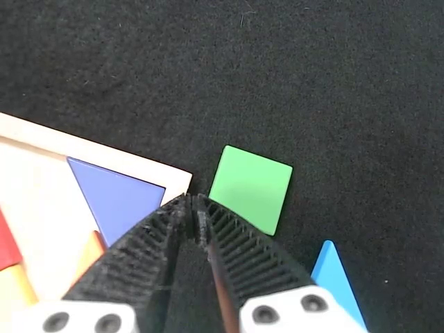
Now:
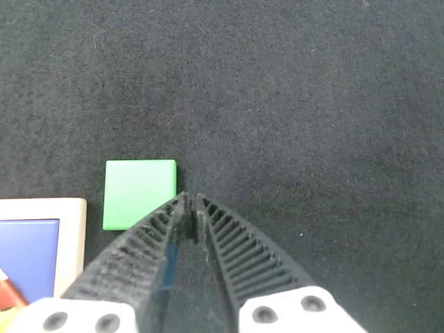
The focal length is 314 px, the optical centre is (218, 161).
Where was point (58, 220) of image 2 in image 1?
[164, 188]
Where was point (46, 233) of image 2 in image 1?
[147, 197]
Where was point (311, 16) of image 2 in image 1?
out of view
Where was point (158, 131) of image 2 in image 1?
[278, 131]
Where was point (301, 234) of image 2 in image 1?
[386, 282]
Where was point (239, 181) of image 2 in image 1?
[342, 209]
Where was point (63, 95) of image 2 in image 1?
[196, 62]
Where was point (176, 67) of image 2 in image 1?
[313, 74]
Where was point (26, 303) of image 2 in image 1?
hidden
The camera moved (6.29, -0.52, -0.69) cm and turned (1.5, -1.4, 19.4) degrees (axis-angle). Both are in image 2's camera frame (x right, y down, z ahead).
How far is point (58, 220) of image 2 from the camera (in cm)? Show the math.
Same point in image 1: (164, 188)
Lens distortion: small
With the camera's turn undone = (164, 188) rotated by (-1.5, 1.4, -19.4) degrees = (185, 211)
Parallax in x = 185 - 58 = 127 px
Pixels from centre = 185 - 218 = -33 px
Depth = (focal length × move right - pixels from centre × move ahead) / parallax = (314 × 6.29 - (-33) × (-0.69)) / 127 = (1975.06 - 22.77) / 127 = 1952.29 / 127 = 15.4 cm
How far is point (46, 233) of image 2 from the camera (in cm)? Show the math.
Same point in image 1: (147, 197)
Lens distortion: small
With the camera's turn undone = (147, 197) rotated by (-1.5, 1.4, -19.4) degrees = (172, 225)
Parallax in x = 172 - 46 = 126 px
Pixels from centre = 172 - 218 = -46 px
Depth = (focal length × move right - pixels from centre × move ahead) / parallax = (314 × 6.29 - (-46) × (-0.69)) / 126 = (1975.06 - 31.74) / 126 = 1943.32 / 126 = 15.4 cm
